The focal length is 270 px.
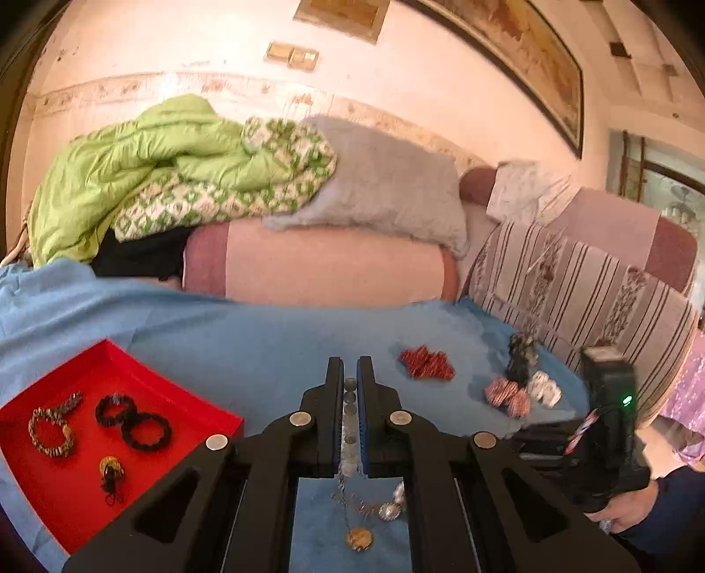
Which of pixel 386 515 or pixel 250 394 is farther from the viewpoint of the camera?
pixel 250 394

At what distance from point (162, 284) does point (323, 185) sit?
0.45m

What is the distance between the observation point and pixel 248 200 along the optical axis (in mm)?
548

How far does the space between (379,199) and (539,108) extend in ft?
4.81

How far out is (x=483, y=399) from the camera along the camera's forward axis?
40.8 cm

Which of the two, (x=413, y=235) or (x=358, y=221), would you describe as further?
(x=413, y=235)

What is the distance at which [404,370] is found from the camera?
0.46 metres

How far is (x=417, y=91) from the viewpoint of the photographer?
81.9cm

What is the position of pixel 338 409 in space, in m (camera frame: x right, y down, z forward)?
(-0.004, 0.038, 0.084)

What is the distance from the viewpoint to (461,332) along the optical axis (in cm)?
65.1

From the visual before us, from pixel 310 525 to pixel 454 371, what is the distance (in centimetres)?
35.9

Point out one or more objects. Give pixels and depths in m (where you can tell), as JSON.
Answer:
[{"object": "green quilt", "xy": [176, 172], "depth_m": 0.506}, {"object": "grey bead necklace", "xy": [350, 412]}, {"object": "red tray", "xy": [84, 489]}]

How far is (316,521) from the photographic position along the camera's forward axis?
18.0cm

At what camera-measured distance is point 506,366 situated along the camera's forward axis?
525mm

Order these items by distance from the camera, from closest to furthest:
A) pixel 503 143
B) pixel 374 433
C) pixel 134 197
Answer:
pixel 374 433, pixel 134 197, pixel 503 143

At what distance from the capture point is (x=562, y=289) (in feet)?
1.89

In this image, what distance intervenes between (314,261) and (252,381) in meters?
0.35

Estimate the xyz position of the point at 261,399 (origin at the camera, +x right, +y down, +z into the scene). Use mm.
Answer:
(-113, 134, 317)
